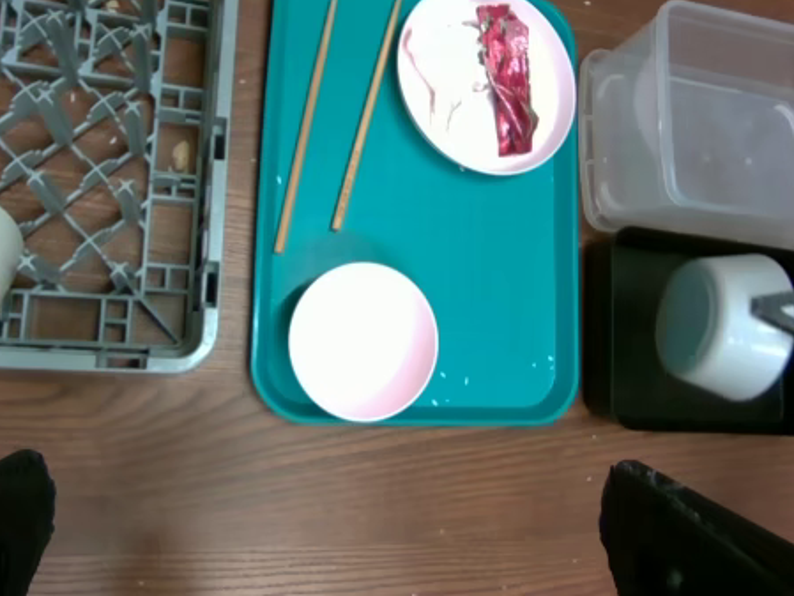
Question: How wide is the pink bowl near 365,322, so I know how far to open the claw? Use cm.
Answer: 11.9 centimeters.

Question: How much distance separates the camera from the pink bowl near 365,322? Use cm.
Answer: 46.4 centimeters.

